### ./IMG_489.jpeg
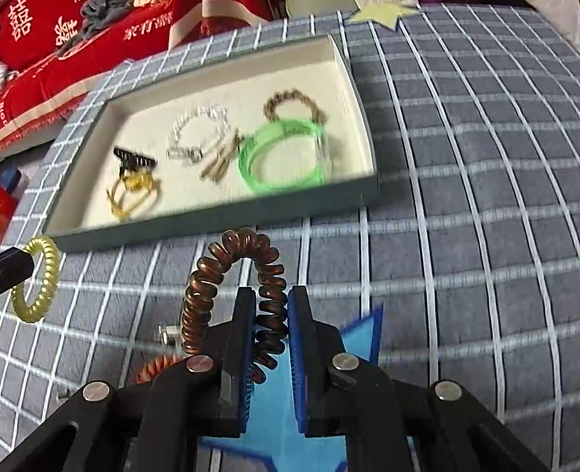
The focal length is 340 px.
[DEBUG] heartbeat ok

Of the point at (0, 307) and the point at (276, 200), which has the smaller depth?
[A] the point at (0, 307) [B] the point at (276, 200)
B
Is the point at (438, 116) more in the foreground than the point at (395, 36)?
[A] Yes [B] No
A
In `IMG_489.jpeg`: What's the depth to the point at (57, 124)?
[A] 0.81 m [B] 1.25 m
B
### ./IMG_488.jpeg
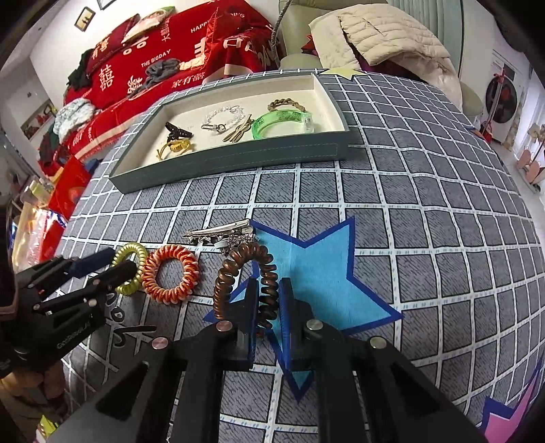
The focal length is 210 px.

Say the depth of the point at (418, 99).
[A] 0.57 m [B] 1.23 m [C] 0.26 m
C
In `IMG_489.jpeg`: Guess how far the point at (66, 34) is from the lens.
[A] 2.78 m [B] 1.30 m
B
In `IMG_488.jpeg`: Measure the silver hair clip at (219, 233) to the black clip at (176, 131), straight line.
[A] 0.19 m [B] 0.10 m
A
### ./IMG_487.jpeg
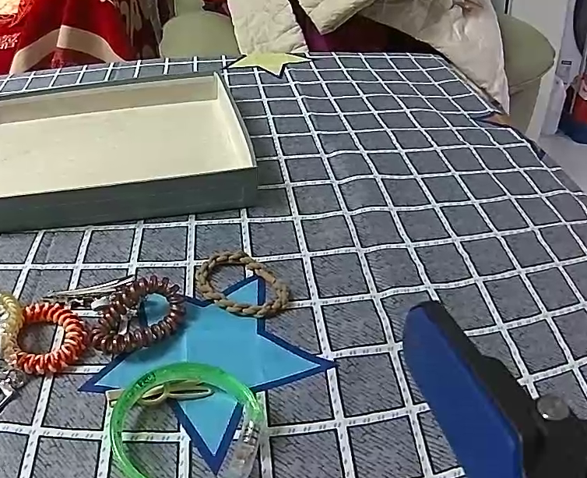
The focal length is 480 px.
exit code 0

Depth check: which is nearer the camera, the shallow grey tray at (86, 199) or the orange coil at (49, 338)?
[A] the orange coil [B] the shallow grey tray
A
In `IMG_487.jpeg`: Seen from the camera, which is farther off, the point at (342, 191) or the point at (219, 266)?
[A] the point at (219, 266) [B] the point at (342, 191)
B
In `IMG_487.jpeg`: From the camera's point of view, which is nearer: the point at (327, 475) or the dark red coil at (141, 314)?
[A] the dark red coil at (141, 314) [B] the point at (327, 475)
B
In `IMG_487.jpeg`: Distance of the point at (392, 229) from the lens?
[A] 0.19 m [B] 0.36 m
B
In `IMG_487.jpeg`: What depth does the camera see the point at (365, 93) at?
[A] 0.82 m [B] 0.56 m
B
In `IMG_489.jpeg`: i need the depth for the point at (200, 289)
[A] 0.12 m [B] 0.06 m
A
